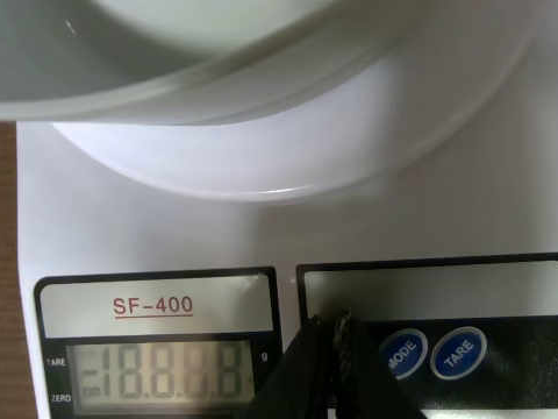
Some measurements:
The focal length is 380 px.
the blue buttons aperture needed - 0.016 m
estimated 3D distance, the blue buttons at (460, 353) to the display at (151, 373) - 0.082 m
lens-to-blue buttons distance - 0.094 m
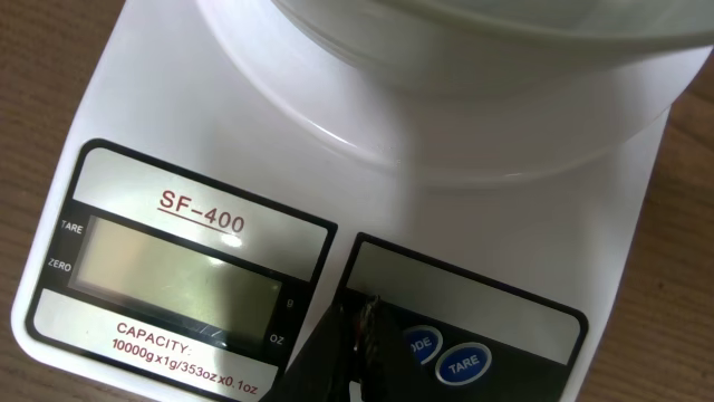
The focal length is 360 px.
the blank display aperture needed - 0.017 m
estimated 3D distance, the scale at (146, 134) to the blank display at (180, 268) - 0.036 m
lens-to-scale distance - 0.092 m
